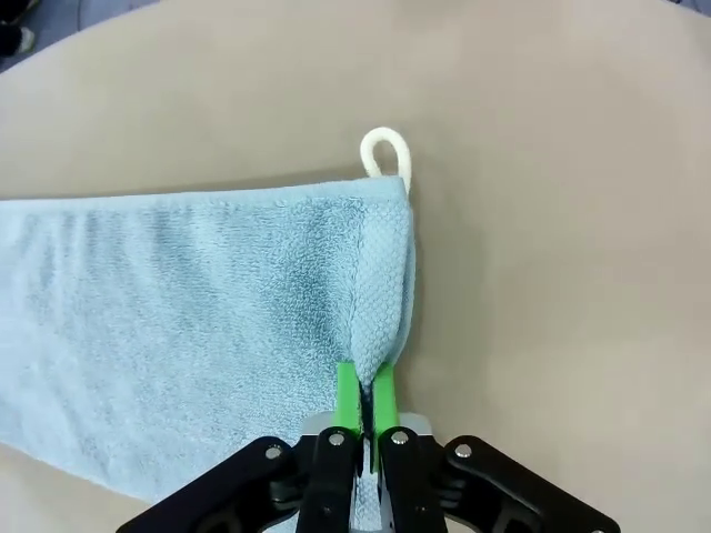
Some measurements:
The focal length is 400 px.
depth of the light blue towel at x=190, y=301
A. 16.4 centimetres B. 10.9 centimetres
A. 16.4 centimetres

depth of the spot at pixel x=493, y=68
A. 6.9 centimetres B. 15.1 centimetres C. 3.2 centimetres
B. 15.1 centimetres

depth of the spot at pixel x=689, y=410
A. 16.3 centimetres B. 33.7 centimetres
A. 16.3 centimetres

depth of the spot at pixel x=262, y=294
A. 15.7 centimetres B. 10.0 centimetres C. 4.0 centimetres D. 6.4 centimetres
A. 15.7 centimetres

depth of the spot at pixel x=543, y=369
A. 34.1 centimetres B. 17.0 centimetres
B. 17.0 centimetres

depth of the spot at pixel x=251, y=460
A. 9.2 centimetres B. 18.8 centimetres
A. 9.2 centimetres

